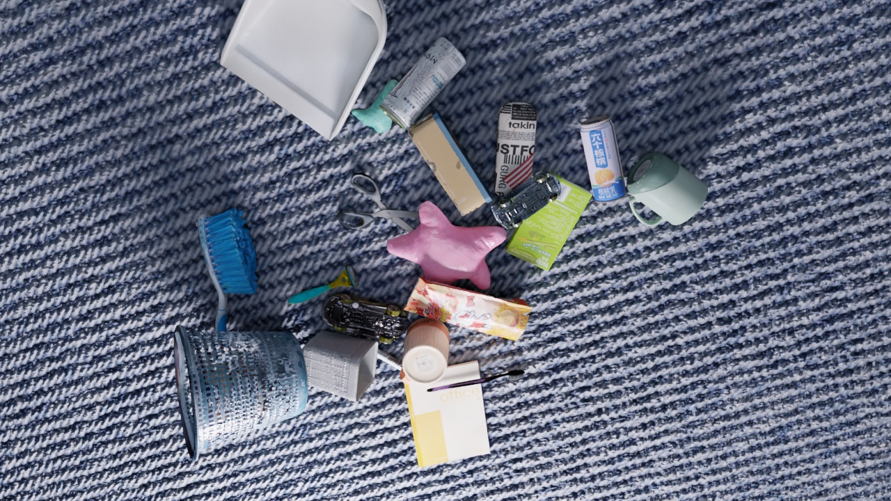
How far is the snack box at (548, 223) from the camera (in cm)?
109.9
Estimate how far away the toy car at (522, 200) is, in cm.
105.3
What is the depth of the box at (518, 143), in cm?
104.8
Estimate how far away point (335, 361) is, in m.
1.11
